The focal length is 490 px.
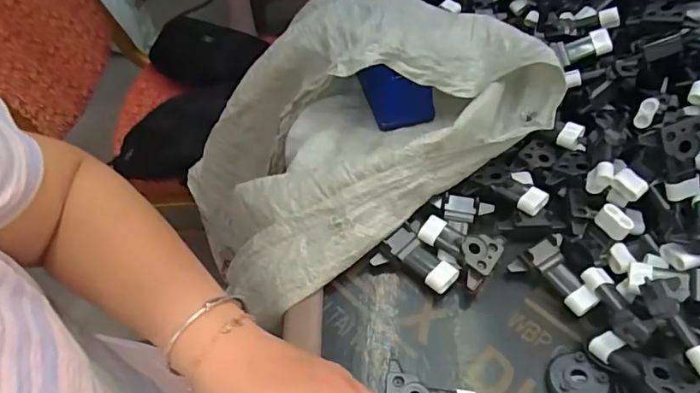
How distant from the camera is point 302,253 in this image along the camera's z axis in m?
0.409

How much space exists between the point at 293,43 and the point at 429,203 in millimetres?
244

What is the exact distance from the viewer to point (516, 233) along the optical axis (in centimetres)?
42.5

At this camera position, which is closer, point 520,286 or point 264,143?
point 520,286

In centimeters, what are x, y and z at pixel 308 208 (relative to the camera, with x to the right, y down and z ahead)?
(-3.5, 1.0, 41.5)

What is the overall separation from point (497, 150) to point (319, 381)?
0.253m

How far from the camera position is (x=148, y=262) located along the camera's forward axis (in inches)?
12.48

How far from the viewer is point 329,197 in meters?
0.409

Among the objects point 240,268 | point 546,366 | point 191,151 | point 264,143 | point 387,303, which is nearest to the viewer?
point 546,366

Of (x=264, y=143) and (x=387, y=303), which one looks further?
(x=264, y=143)

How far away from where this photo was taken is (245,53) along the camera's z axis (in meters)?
1.009

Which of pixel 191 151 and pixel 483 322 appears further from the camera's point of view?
pixel 191 151

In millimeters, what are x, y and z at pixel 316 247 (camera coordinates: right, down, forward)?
(-28, 42, 406)

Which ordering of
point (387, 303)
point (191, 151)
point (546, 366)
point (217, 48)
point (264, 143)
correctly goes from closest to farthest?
point (546, 366) < point (387, 303) < point (264, 143) < point (191, 151) < point (217, 48)

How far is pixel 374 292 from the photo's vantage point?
16.28 inches

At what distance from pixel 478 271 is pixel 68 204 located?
1.000 ft

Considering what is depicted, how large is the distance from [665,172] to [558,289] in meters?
0.133

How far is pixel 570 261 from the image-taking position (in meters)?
0.409

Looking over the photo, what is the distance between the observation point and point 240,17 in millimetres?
1748

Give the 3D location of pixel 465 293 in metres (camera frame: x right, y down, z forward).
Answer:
(0.097, 0.081, 0.408)

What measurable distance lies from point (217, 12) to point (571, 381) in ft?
5.836

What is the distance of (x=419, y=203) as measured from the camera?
432 millimetres

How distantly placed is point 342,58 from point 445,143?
0.131 metres
